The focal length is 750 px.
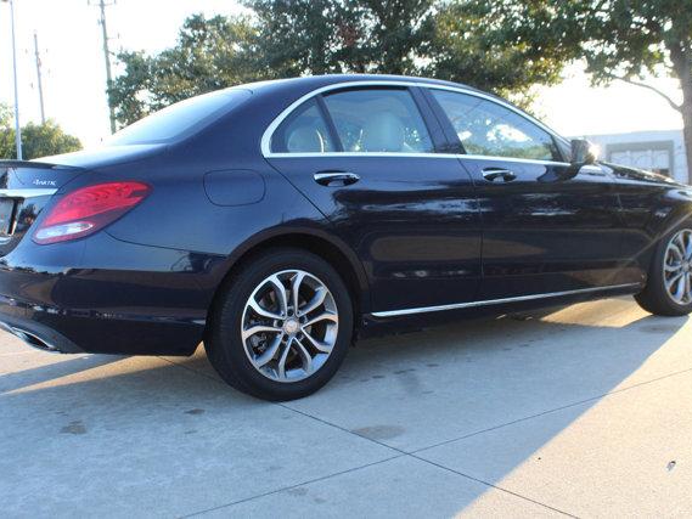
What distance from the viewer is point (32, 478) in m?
3.02

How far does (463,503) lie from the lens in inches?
107

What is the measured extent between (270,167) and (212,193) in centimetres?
37

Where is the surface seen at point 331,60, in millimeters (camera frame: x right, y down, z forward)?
(-330, -4520, 17048)

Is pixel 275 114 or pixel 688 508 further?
pixel 275 114

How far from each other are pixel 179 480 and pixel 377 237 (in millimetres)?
1731

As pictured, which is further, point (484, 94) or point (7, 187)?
point (484, 94)

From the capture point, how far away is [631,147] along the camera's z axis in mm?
46834

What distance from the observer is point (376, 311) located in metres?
4.18

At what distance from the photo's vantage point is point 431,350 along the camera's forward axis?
499 centimetres

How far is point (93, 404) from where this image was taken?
4.03 metres

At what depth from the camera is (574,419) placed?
11.6 feet

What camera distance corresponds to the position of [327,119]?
4204 mm

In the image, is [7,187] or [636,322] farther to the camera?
[636,322]

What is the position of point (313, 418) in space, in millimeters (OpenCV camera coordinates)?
(-160, 778, 3675)

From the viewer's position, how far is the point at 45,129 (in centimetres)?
4971

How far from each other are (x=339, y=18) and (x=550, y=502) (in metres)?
15.4

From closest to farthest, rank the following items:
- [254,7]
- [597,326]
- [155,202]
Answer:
[155,202] < [597,326] < [254,7]

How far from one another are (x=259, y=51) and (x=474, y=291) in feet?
48.1

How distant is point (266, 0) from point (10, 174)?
14.6 meters

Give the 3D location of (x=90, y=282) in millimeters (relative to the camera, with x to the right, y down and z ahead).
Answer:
(-1154, 104, 3403)

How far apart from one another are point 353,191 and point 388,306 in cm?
68

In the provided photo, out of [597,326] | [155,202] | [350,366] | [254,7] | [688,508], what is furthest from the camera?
[254,7]
